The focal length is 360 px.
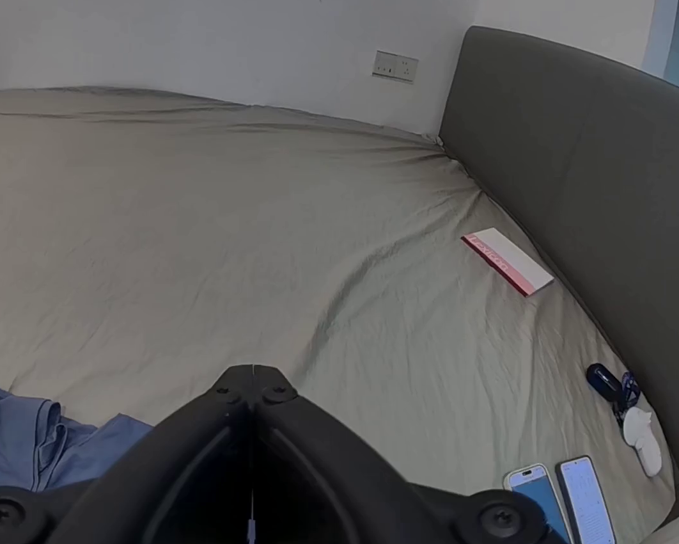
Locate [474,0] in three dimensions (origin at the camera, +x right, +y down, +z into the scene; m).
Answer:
(0.605, -1.025, 1.125)

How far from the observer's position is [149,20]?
974mm

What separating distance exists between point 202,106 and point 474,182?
987mm

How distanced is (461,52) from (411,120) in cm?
35.3

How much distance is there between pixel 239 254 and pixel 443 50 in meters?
1.222

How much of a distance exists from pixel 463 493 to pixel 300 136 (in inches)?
41.22

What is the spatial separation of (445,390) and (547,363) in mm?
236

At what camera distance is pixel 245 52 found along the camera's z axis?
1.137m

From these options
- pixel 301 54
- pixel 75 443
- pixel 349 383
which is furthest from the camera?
pixel 301 54

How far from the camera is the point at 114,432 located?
0.311 m

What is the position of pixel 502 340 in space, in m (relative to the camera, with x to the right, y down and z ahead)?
(0.288, 0.124, 0.603)

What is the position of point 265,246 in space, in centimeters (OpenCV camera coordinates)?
(-13.1, -4.5, 63.3)

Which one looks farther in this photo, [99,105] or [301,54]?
[301,54]

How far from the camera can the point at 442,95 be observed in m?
1.373

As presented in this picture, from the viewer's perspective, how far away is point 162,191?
67.7cm

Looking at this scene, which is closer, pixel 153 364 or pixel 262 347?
pixel 153 364

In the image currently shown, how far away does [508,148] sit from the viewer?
1004 millimetres

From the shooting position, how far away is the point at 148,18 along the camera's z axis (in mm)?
970

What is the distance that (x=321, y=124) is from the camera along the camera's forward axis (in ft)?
4.091

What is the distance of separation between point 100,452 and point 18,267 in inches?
13.82

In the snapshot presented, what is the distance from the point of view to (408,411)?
0.455 m

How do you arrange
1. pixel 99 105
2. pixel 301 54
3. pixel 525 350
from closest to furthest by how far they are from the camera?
pixel 525 350 → pixel 99 105 → pixel 301 54

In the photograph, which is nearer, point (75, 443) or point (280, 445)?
point (280, 445)
